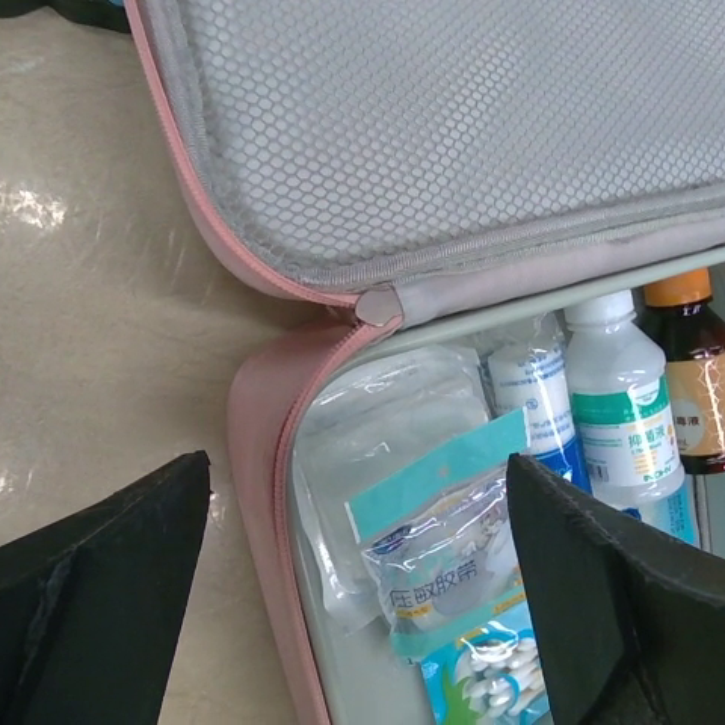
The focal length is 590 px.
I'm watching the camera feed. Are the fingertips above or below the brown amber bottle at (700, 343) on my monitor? The fingertips appear below the brown amber bottle at (700, 343) in the 2D image.
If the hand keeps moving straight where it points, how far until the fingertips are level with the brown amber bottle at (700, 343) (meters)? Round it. Approximately 0.10 meters.
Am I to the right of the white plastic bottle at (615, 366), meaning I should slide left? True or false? False.
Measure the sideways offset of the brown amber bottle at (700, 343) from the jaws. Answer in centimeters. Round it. From here, 15 centimeters to the right.
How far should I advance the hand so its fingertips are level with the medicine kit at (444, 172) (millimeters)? Around 80 millimeters forward.
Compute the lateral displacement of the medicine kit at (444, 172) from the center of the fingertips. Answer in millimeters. My estimate is 25 millimeters to the right.
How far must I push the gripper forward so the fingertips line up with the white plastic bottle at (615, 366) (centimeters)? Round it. 8 centimeters along the approach axis.
